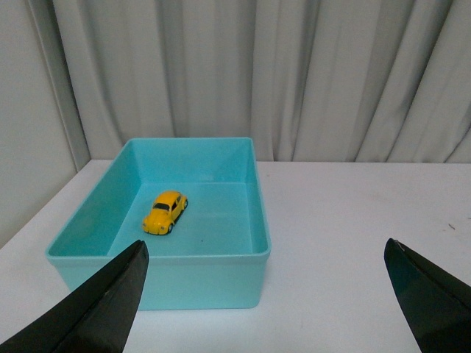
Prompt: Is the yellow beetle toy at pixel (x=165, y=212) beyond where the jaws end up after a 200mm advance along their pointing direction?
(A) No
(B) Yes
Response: (B) Yes

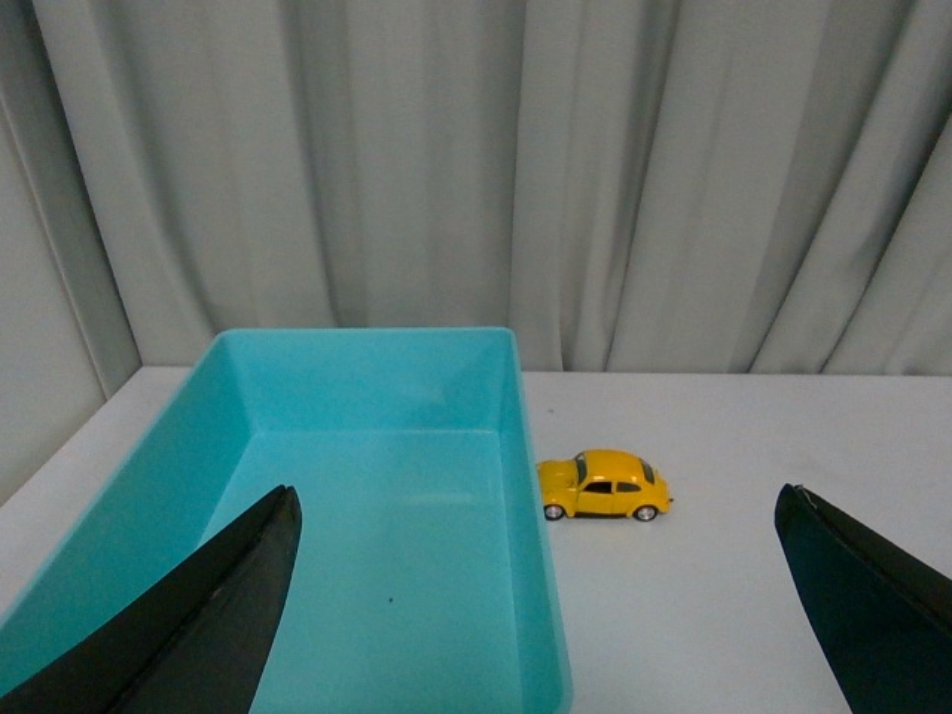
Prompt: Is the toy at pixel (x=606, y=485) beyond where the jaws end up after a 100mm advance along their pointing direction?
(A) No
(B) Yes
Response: (B) Yes

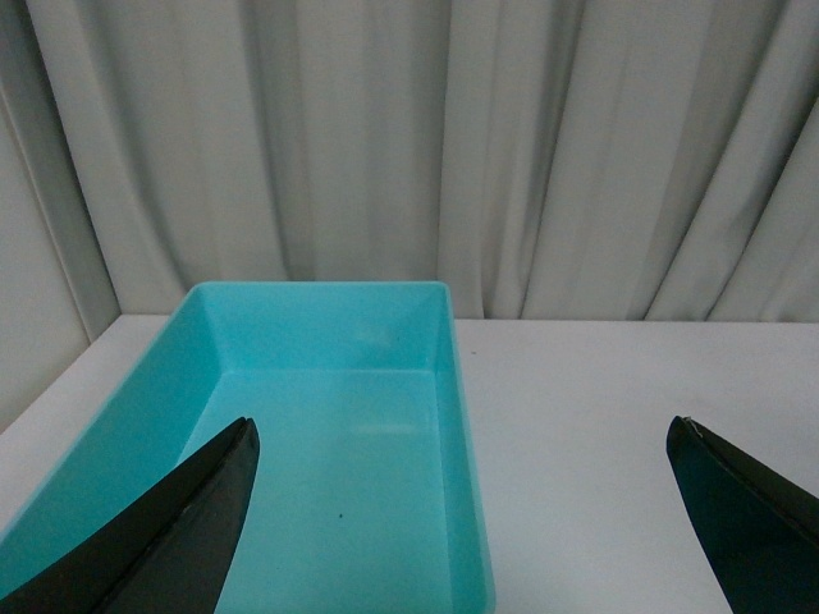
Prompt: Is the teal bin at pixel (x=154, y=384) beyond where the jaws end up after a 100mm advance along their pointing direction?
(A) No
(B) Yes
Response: (B) Yes

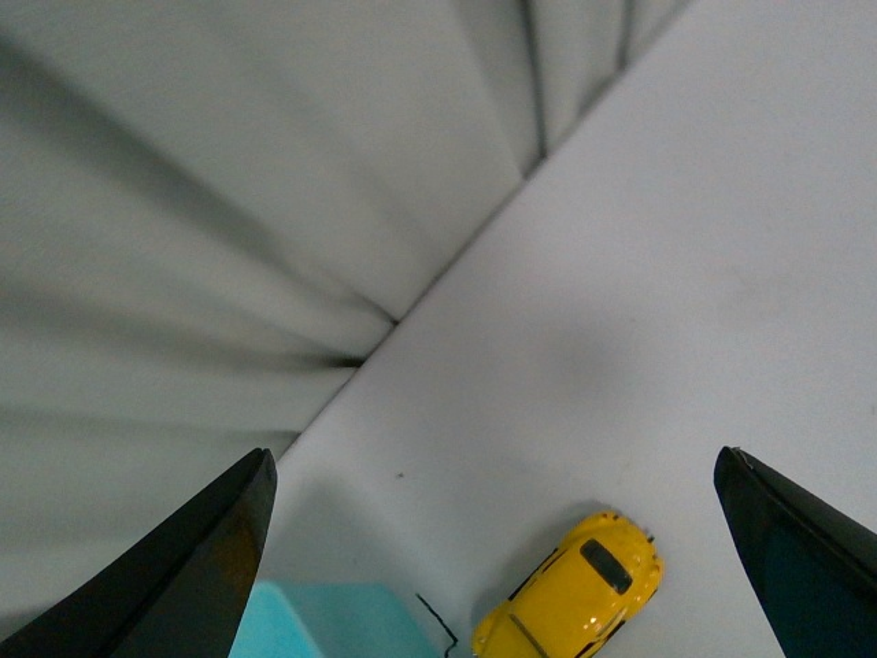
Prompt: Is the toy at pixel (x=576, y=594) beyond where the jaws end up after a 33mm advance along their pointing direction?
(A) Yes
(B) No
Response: (A) Yes

